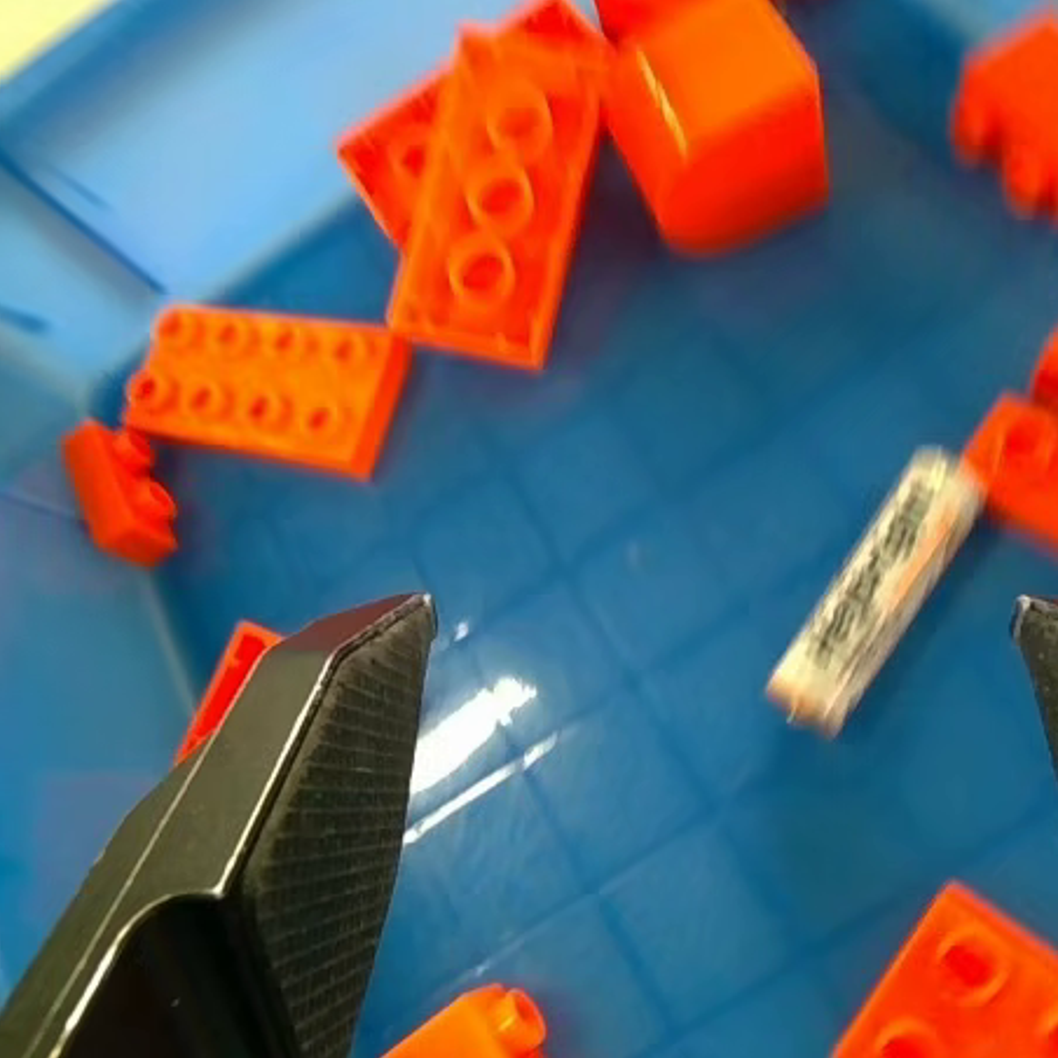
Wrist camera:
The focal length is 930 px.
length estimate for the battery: 51 millimeters
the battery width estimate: 14 millimeters
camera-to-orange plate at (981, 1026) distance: 124 millimeters
